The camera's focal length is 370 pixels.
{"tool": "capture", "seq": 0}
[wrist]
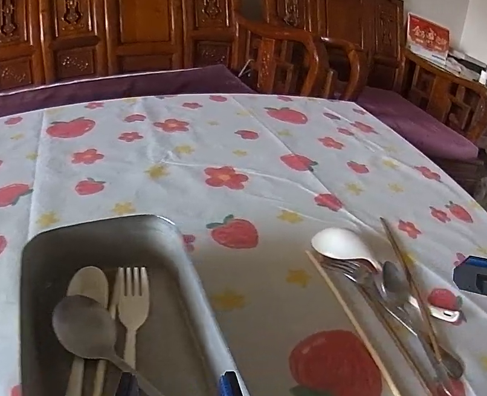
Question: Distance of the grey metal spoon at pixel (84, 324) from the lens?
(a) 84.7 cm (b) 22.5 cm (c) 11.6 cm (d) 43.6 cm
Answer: (b) 22.5 cm

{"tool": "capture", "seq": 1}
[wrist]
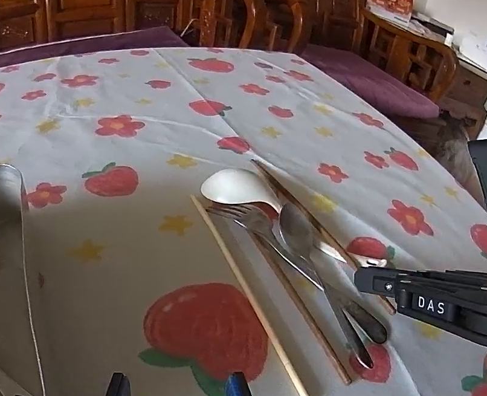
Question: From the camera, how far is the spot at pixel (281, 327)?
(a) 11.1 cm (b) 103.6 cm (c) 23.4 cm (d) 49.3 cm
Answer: (c) 23.4 cm

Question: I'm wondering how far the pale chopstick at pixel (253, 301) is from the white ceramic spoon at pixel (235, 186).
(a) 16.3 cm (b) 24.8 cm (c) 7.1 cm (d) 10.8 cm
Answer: (d) 10.8 cm

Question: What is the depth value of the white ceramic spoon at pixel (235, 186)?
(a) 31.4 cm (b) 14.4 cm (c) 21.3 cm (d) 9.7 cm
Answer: (a) 31.4 cm

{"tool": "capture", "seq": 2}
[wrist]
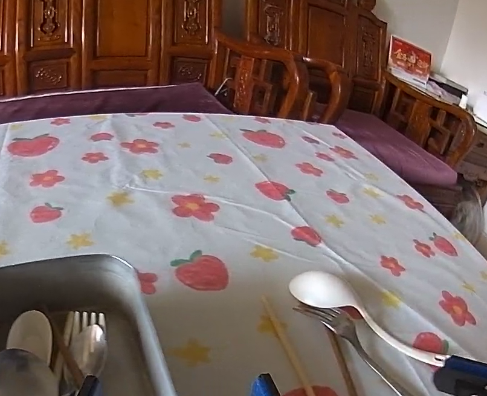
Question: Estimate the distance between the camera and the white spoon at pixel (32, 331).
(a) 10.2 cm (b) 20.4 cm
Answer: (b) 20.4 cm

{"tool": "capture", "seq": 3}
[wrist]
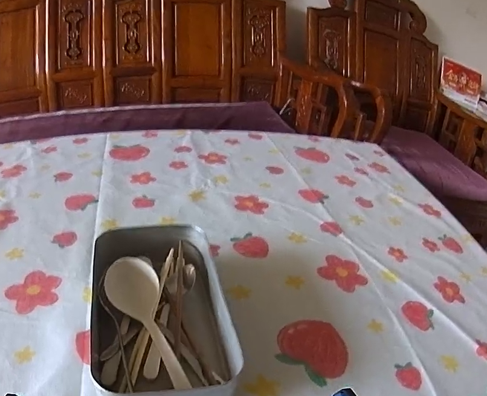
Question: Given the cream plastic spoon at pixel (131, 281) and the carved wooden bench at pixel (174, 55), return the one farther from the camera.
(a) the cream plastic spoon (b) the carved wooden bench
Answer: (b) the carved wooden bench

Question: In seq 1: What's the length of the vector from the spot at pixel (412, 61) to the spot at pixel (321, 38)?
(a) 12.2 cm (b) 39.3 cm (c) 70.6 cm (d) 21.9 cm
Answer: (b) 39.3 cm

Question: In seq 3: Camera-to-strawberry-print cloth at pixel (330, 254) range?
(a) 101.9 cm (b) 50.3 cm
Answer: (b) 50.3 cm

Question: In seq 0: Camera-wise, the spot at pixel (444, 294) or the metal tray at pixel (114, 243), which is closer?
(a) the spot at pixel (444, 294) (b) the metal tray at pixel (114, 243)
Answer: (b) the metal tray at pixel (114, 243)

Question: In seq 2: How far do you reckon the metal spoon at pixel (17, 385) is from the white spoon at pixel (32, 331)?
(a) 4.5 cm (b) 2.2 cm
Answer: (a) 4.5 cm

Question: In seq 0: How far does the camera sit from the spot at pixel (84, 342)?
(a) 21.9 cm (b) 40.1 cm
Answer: (a) 21.9 cm

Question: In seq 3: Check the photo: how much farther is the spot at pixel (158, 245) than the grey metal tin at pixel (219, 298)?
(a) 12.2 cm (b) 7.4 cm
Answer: (b) 7.4 cm

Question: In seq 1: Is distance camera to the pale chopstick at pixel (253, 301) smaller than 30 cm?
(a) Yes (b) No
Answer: (a) Yes

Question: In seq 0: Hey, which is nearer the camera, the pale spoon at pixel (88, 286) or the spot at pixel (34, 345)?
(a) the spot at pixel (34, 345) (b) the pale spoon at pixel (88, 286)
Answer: (a) the spot at pixel (34, 345)

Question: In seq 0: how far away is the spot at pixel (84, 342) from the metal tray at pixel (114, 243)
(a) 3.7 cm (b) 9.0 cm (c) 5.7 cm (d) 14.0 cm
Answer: (b) 9.0 cm

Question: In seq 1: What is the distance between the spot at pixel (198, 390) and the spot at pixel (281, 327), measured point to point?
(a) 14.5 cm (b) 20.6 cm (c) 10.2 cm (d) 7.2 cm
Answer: (d) 7.2 cm

